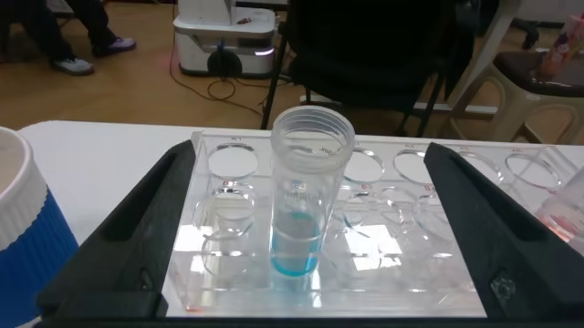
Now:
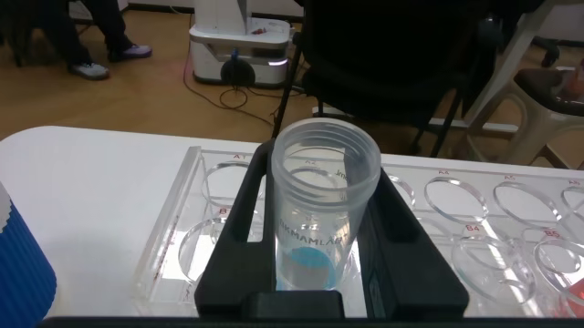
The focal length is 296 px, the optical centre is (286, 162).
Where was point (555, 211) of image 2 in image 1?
[499, 174]
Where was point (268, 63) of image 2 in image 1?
[255, 53]
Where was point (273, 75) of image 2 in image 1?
[260, 64]
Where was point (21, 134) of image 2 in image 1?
[28, 129]
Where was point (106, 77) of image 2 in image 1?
[91, 72]
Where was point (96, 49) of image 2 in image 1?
[78, 43]
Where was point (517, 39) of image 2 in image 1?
[496, 22]
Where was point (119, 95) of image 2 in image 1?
[106, 90]
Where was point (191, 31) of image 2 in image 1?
[175, 22]
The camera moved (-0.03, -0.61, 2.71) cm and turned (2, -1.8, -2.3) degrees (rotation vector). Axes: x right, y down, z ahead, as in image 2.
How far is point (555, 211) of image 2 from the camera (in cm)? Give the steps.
In image 1: (499, 174)
Lens distortion: small
Without the rotation = (499, 174) rotated by (-2, 1.8, 2.3) degrees = (513, 194)
Shift in x = 513 - 555 = -42 px
Pixels from centre = 513 - 286 = 227 px
Depth = (focal length · move right - pixels from centre · move ahead) / shift = (296 · (-0.03) - 227 · 2.71) / (-42) = (-8.88 - 615.17) / (-42) = -624.05 / (-42) = 14.9 cm
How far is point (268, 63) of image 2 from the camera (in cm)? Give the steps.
In image 1: (255, 53)
Lens distortion: small
Without the rotation = (255, 53) rotated by (-2, 1.8, 2.3) degrees = (269, 64)
Shift in x = 269 - 268 = 1 px, too small to triangulate
Depth by eye ≈ 168.8 cm
